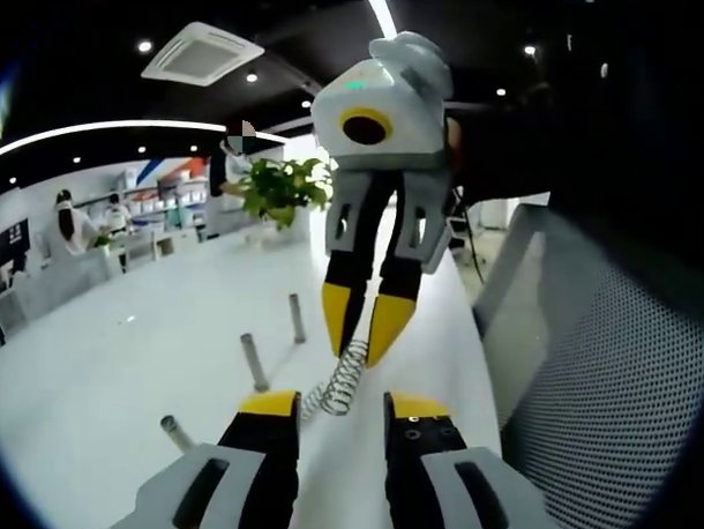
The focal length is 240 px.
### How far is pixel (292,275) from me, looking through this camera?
Around 519 mm.

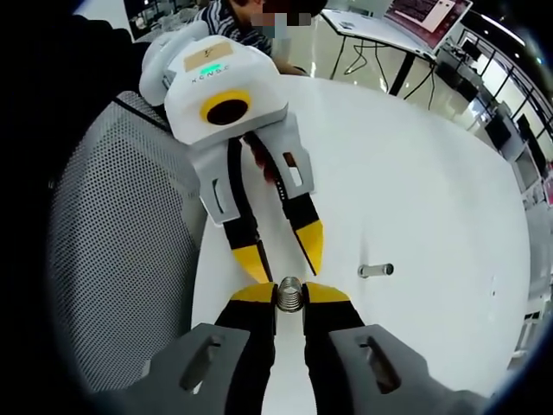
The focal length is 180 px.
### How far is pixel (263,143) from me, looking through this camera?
Around 124 mm.

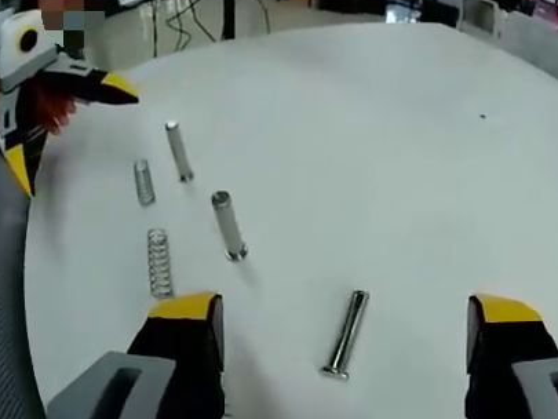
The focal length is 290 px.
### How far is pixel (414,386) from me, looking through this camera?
Around 135 mm.

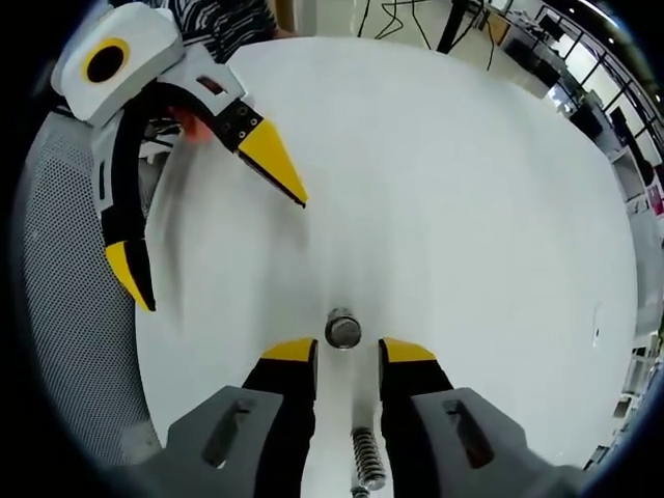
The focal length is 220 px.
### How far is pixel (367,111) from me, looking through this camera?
Around 188 mm.

